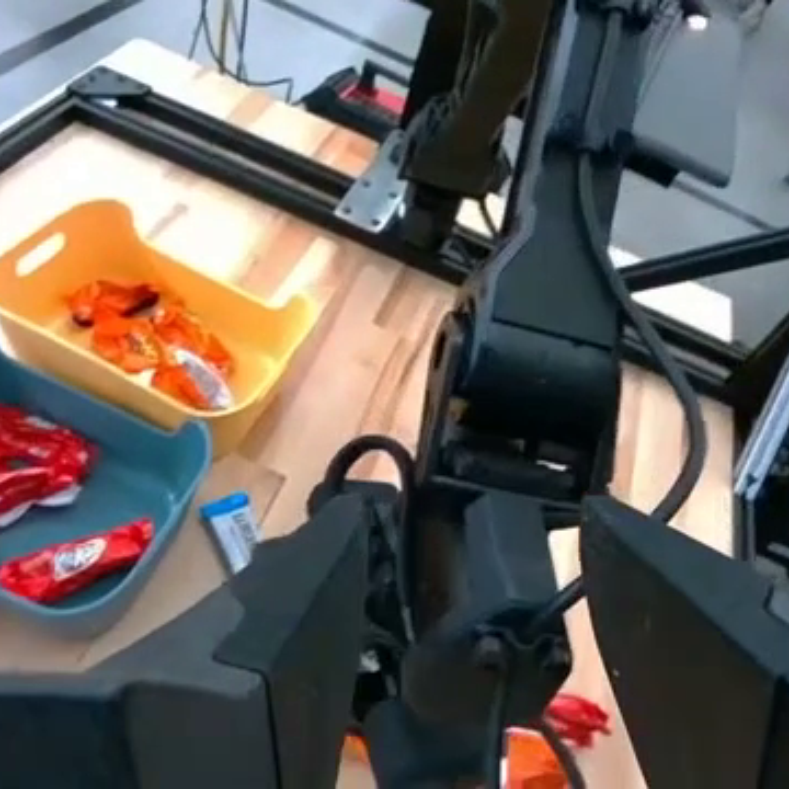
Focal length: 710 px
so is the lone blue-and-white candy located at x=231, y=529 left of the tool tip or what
Yes.
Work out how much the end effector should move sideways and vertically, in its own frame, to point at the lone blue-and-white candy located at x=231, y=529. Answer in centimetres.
left: 13.1 / down: 18.5
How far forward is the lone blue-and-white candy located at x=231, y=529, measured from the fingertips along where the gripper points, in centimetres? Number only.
31.7
